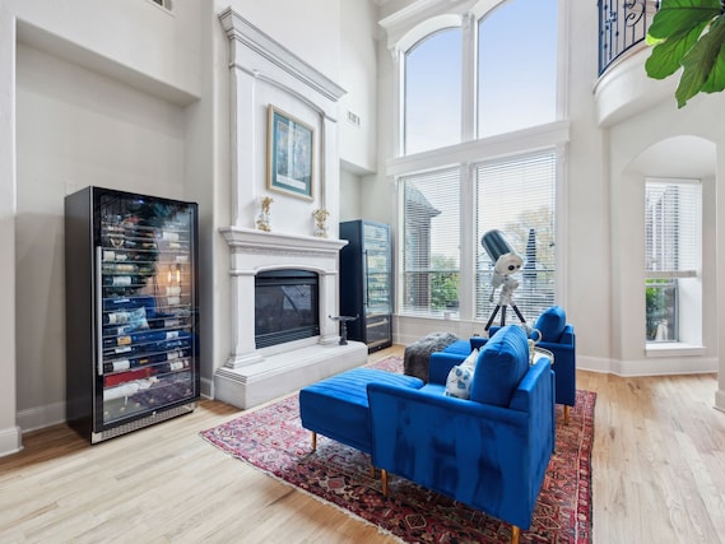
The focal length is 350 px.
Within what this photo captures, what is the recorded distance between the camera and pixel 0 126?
2267mm

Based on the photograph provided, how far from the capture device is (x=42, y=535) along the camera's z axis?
1.59m

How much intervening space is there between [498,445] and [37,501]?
2.36m

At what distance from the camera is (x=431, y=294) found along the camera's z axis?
5447 millimetres

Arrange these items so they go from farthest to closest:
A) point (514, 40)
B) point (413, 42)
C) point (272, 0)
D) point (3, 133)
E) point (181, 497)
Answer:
point (413, 42)
point (514, 40)
point (272, 0)
point (3, 133)
point (181, 497)

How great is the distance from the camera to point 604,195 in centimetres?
407

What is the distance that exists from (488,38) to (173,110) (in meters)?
4.38

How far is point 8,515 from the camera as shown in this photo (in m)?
1.73

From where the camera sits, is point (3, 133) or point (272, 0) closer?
point (3, 133)

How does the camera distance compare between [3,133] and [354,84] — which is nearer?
[3,133]

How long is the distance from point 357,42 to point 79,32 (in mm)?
4049

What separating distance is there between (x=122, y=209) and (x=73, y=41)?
1.31 metres

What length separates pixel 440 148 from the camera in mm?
5278

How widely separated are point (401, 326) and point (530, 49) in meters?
4.34

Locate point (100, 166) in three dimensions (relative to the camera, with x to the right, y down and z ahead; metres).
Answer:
(-2.26, -0.91, 3.00)

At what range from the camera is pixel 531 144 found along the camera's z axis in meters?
4.50

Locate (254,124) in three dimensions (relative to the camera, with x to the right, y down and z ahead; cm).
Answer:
(-110, -151, 354)

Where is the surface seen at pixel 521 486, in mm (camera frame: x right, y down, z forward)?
(645, 866, 1399)

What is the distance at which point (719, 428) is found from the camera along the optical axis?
2577 millimetres

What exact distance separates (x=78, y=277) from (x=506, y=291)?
3.74m

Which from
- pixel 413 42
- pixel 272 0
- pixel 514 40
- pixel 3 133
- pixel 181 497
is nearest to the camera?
pixel 181 497

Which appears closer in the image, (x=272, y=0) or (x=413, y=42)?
(x=272, y=0)

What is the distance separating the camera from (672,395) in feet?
10.8
